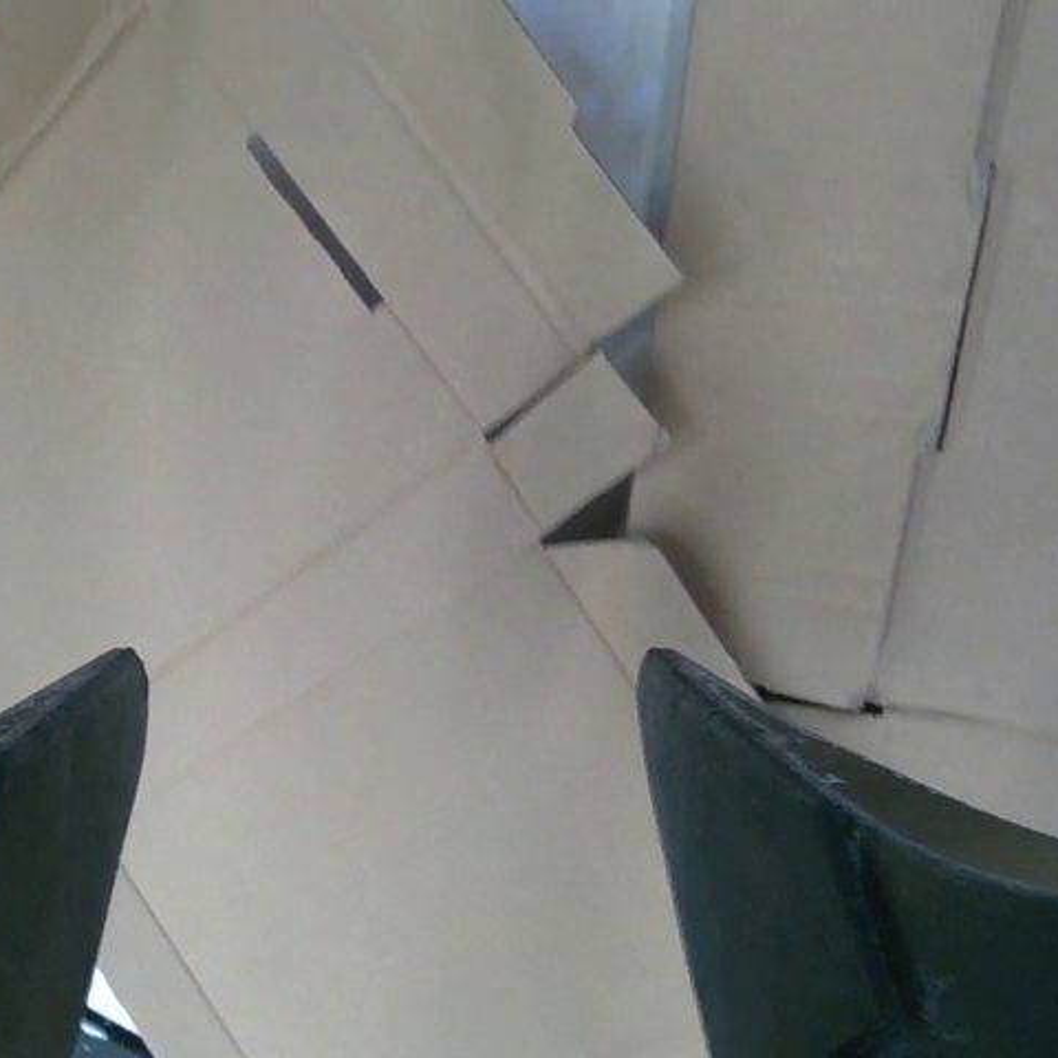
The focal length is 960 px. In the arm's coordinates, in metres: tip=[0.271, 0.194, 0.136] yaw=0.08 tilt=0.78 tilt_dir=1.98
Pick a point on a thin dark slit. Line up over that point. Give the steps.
Thin dark slit: pixel (276, 175)
Where the gripper would land: (519, 563)
Offset right in the image ≈ -0.062 m
Offset up in the image ≈ 0.098 m
Image right, in the arm's axes = (cos(yaw), sin(yaw)) = (cos(0.08), sin(0.08)) = (0.997, 0.080)
Image up, in the arm's axes = (-sin(yaw), cos(yaw)) = (-0.080, 0.997)
Move = offset right × image right + offset up × image up = -0.062 × (0.997, 0.080) + 0.098 × (-0.080, 0.997) = (-0.070, 0.093) m
Goal = tip + move = (0.271, 0.194) + (-0.070, 0.093) = (0.201, 0.287) m
Distance to move = √((-0.070)² + 0.093²) = 0.116 m
Lined up before the move (within 0.02 m)? 0.116 ≥ 0.02, so no
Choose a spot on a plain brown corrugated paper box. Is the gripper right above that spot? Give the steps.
Plain brown corrugated paper box: pixel (76, 424)
Where the gripper would land: (519, 563)
Offset right in the image ≈ -0.129 m
Offset up in the image ≈ 0.034 m
Image right, in the arm's axes = (cos(yaw), sin(yaw)) = (cos(0.08), sin(0.08)) = (0.997, 0.080)
Image up, in the arm's axes = (-sin(yaw), cos(yaw)) = (-0.080, 0.997)
Move = offset right × image right + offset up × image up = -0.129 × (0.997, 0.080) + 0.034 × (-0.080, 0.997) = (-0.131, 0.024) m
Goal = tip + move = (0.271, 0.194) + (-0.131, 0.024) = (0.140, 0.218) m
Distance to move = √((-0.131)² + 0.024²) = 0.133 m
Lined up (within 0.02 m)? 0.133 ≥ 0.02, so no
